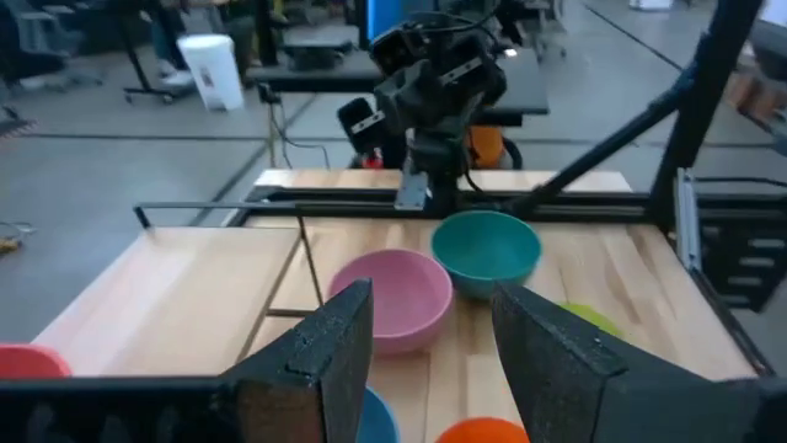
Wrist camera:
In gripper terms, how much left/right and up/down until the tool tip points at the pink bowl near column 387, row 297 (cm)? 2.4 centimetres to the left, 21.9 centimetres down
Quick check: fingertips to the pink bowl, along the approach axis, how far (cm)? 37.7 centimetres
